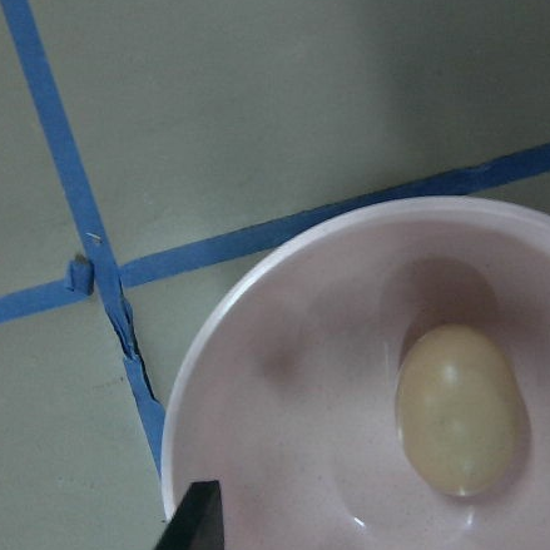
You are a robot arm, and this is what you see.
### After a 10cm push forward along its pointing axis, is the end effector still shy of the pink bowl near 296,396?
No.

